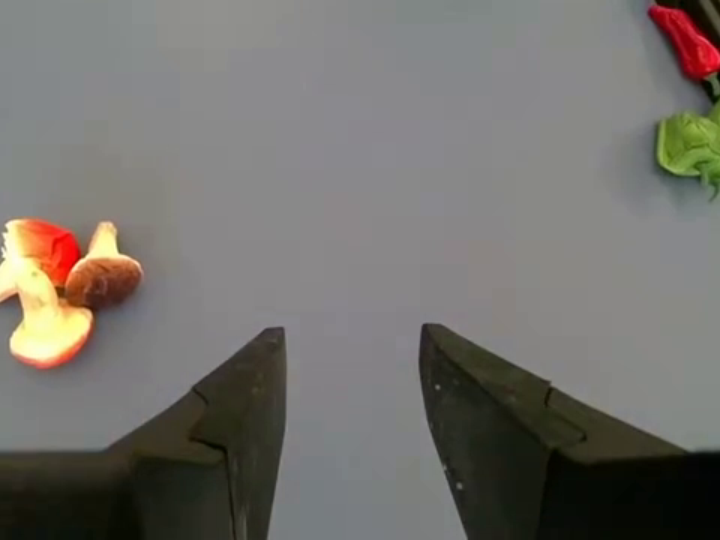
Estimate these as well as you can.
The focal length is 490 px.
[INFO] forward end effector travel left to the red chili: 19.1 cm
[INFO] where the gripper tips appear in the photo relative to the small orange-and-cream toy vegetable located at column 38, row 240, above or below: Below
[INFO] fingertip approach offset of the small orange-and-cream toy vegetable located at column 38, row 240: 7.1 cm
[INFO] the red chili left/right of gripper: Right
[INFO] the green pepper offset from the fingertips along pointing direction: 14.6 cm
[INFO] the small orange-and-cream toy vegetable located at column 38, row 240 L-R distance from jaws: 10.5 cm left
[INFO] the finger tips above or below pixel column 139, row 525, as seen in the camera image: Above
